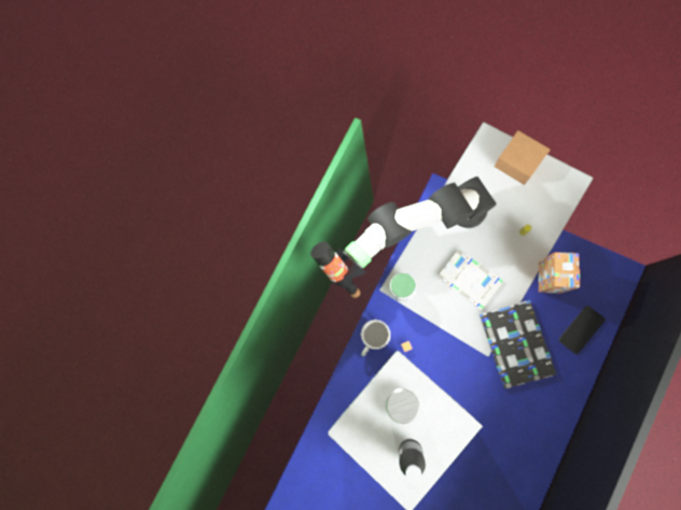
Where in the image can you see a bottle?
[333,267]

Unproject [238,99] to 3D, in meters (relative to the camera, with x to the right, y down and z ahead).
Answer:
(-0.558, -0.853, 2.682)

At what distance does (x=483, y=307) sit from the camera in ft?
5.20

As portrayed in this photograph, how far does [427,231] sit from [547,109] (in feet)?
4.21

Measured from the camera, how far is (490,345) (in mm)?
1559

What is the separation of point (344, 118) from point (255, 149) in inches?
19.56

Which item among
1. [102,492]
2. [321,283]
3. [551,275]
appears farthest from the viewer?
[102,492]

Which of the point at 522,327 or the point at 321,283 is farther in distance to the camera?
the point at 321,283

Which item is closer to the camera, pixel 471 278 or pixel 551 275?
pixel 551 275

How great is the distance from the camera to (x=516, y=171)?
5.246ft

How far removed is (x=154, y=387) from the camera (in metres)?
2.45

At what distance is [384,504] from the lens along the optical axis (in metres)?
1.53

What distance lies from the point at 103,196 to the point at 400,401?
2.16m

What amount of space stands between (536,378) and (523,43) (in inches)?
72.22

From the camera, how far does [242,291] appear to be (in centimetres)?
248.5

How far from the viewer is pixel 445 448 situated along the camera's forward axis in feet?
3.99

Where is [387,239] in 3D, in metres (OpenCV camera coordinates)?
(0.138, -0.046, 1.449)

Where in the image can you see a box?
[558, 272]

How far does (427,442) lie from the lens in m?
1.22
